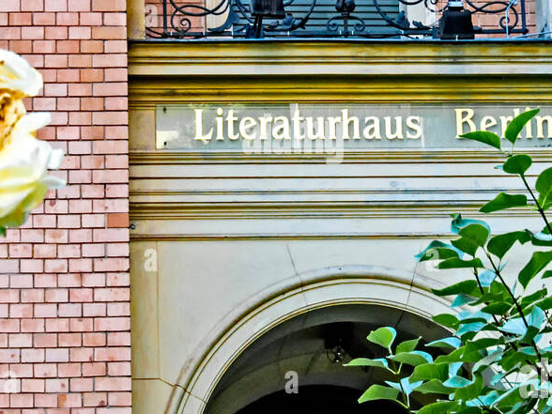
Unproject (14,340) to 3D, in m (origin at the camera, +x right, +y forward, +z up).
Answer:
(-1.44, 8.72, -0.74)

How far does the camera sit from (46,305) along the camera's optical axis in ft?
28.7

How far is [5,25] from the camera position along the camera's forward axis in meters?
9.16

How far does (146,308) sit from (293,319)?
94 centimetres

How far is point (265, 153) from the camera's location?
9.68 meters

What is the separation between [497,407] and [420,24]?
20.7ft

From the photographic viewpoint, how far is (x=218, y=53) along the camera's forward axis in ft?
31.5

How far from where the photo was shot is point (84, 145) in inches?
355

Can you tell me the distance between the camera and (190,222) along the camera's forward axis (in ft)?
31.4

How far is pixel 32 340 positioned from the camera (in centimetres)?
871

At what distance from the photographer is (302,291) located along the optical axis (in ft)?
31.6

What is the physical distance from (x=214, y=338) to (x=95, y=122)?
4.90 feet

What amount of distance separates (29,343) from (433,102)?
2.95 m

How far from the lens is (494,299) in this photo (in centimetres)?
375

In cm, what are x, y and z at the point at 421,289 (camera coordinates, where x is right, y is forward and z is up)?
(89, 958, -50)

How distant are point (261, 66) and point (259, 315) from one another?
60.2 inches

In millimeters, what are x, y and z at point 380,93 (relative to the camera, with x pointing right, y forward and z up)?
(652, 9773, 707)

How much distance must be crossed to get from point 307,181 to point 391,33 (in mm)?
1920
